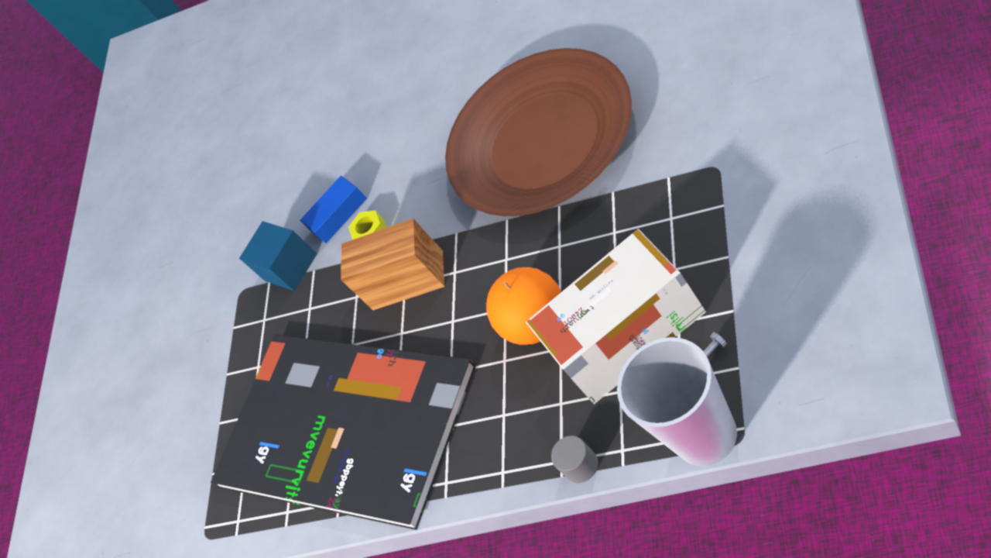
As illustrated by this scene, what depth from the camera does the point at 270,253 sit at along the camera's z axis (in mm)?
1304

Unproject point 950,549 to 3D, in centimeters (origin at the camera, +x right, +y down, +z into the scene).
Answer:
(54.5, 32.3, 159.3)

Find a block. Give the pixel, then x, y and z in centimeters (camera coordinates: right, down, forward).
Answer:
[392,264], at (-9.3, -1.3, 121.0)

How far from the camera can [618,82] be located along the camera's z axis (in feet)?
4.105

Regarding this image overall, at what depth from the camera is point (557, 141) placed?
4.162 ft

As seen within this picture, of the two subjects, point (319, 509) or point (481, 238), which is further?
point (481, 238)

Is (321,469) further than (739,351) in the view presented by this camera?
Yes

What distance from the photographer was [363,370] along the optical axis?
121.9cm

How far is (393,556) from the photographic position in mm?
1937

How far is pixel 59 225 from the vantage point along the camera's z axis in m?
2.694

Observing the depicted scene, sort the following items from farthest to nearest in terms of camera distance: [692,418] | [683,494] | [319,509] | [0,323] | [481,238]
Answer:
[0,323] > [683,494] > [481,238] > [319,509] > [692,418]

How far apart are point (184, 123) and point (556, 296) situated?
0.618 metres

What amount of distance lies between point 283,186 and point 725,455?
1.992ft

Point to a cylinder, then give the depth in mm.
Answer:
(574, 459), 1056 mm

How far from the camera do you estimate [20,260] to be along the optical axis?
8.833 ft

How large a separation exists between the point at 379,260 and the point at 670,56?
1.110 ft

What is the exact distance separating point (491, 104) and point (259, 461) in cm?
41.3

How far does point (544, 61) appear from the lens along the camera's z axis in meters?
1.310

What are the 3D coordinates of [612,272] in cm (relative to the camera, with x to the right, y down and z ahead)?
(9.5, -0.5, 108.1)
